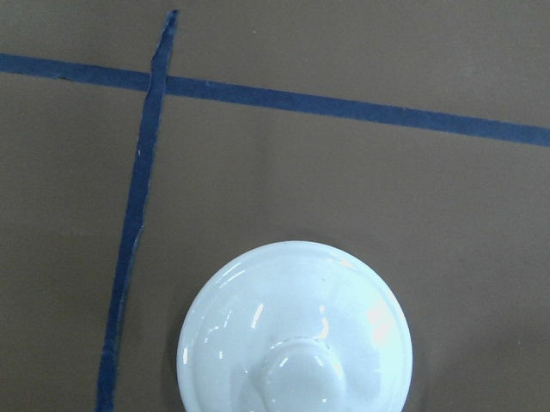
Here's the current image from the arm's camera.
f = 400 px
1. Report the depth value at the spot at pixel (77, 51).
0.200 m
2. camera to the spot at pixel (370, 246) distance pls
0.198 m
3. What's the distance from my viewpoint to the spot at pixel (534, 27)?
0.211 m
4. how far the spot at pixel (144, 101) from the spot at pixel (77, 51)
0.042 m
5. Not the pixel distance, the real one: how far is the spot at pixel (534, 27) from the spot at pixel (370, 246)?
0.147 m
